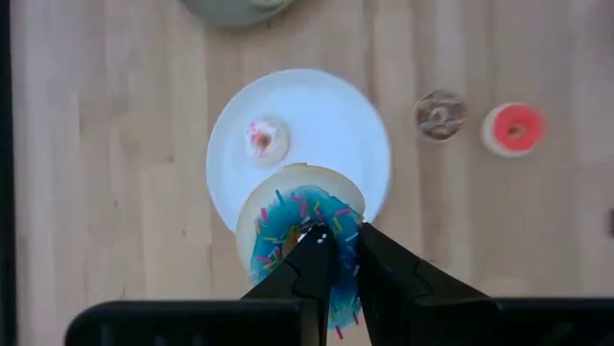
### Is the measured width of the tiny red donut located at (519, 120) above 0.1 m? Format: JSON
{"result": false}

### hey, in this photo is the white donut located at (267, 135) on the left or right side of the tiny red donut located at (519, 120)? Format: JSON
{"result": "left"}

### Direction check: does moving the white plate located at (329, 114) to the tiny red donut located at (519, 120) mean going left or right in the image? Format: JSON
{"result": "right"}

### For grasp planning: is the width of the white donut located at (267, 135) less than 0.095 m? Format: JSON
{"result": true}

